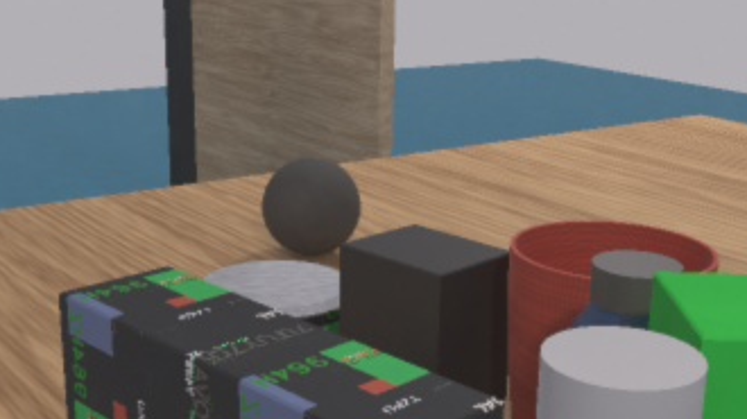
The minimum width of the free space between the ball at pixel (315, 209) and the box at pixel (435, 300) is 16.2 centimeters.
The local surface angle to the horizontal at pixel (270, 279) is 0 degrees.
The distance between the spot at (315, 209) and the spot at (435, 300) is 24.2 centimeters.
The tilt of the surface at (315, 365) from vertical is 90 degrees.
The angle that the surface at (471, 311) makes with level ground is 90 degrees.
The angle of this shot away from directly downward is 75 degrees.
